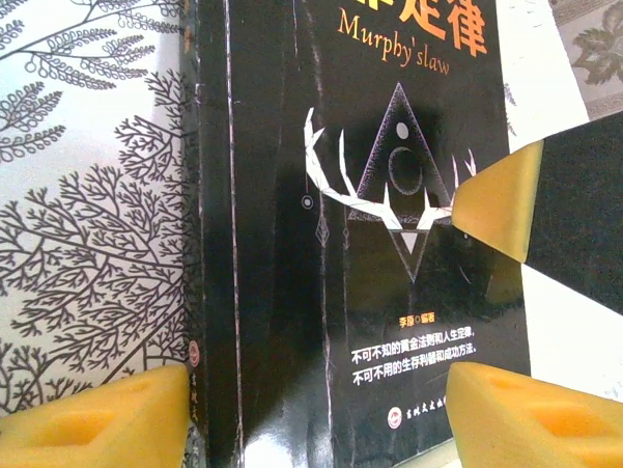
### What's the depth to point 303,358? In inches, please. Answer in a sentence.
Point 303,358 sits about 4.2 inches away.

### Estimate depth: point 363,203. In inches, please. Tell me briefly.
About 4.9 inches.

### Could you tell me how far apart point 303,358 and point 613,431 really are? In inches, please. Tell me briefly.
Somewhere around 2.6 inches.

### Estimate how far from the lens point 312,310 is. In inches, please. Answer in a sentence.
The camera is 4.3 inches from point 312,310.

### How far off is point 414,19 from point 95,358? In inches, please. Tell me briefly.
About 6.0 inches.

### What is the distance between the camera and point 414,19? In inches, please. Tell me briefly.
Somewhere near 5.9 inches.

